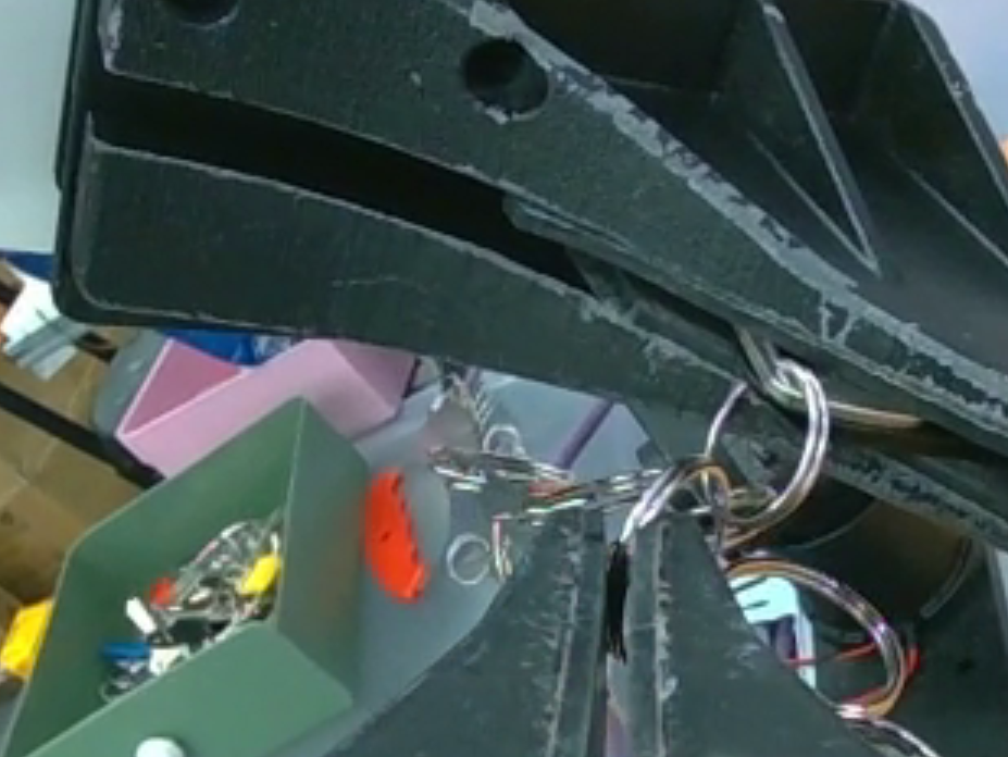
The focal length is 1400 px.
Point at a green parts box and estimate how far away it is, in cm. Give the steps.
Location: (252, 693)
Edges: (1, 755), (360, 529)
Apparent size = √((360 - 1)² + (755 - 529)²) = 424 px
Real size ≈ 21.0 cm
Distance = focal length · real size / apparent size = 1400 · 21.0 / 424 = 69.3 cm
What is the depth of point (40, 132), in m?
0.164
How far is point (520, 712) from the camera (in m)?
0.090
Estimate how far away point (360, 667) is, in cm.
67.3
